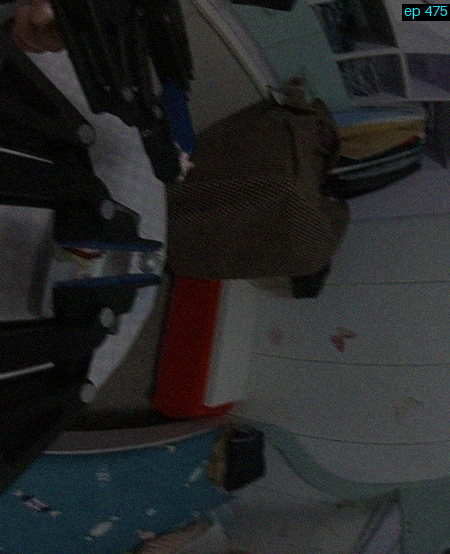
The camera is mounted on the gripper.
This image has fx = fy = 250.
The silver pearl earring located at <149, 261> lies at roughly 12.4 cm from the camera.
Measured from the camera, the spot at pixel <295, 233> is 73.3 cm away.
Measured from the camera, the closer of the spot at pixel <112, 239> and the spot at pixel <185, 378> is the spot at pixel <112, 239>.
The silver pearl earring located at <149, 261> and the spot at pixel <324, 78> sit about 98.5 cm from each other.
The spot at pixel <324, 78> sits 64.4 cm from the camera.
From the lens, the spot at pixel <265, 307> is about 136.3 cm away.
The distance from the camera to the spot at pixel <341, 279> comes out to 117.5 cm.
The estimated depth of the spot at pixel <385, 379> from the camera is 90.5 cm.
